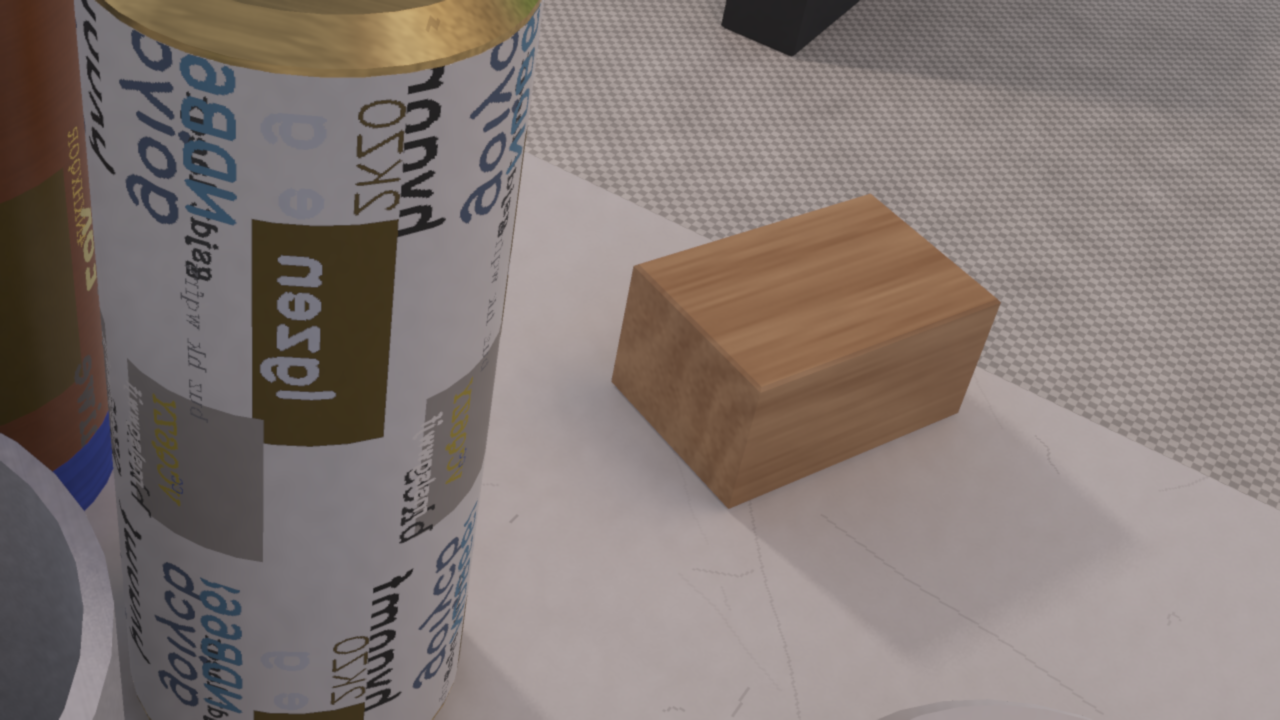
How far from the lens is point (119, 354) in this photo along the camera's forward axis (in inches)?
7.83

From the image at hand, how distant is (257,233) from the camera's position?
0.17m

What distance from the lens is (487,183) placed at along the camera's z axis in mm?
185

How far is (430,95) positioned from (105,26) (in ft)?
0.11

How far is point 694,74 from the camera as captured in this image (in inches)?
71.09

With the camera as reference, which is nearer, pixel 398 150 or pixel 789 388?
pixel 398 150

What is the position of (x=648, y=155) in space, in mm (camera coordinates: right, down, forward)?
(9, -215, 1663)

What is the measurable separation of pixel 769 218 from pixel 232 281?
144.8 cm

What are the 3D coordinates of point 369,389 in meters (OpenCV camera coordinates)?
(-0.033, 0.004, 0.193)

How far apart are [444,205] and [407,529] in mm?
53

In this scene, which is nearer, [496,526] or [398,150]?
[398,150]

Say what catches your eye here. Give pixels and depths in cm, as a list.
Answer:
- block (799,345): 29.8 cm

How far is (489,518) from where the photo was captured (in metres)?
0.30

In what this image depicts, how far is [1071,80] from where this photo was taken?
193.7 cm

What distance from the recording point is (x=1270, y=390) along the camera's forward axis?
1521 mm

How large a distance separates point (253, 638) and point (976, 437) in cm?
17.1

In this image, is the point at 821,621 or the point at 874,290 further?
the point at 874,290

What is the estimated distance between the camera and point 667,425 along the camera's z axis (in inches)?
12.44
